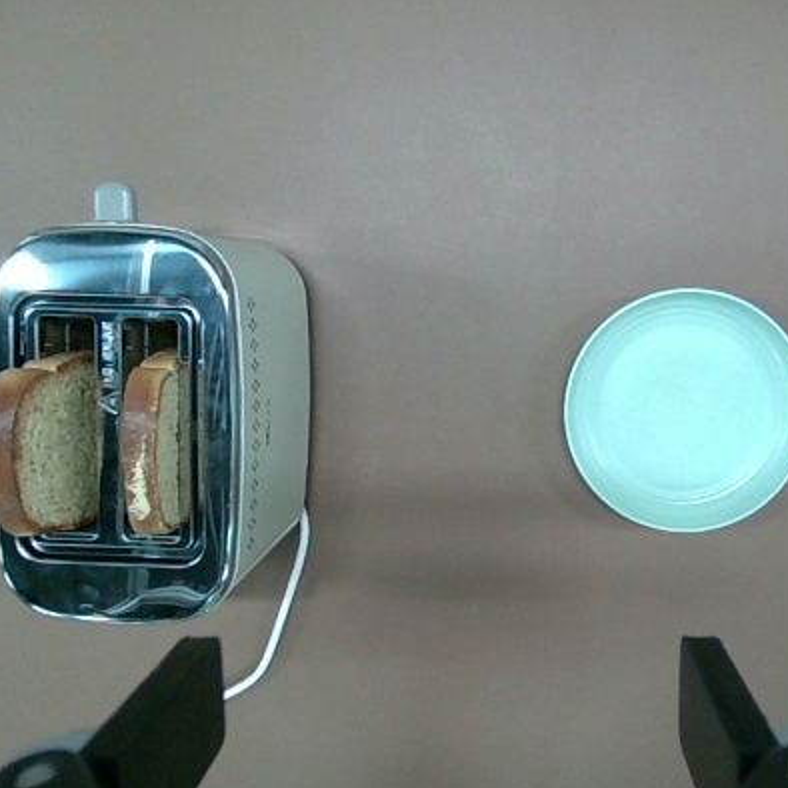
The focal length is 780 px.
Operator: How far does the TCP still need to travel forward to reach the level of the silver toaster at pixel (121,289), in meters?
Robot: 0.308 m
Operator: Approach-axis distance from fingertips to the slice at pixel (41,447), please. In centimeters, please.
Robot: 28.4 cm
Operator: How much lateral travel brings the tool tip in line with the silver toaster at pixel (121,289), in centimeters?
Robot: left: 22.0 cm
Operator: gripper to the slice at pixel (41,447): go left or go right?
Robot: left
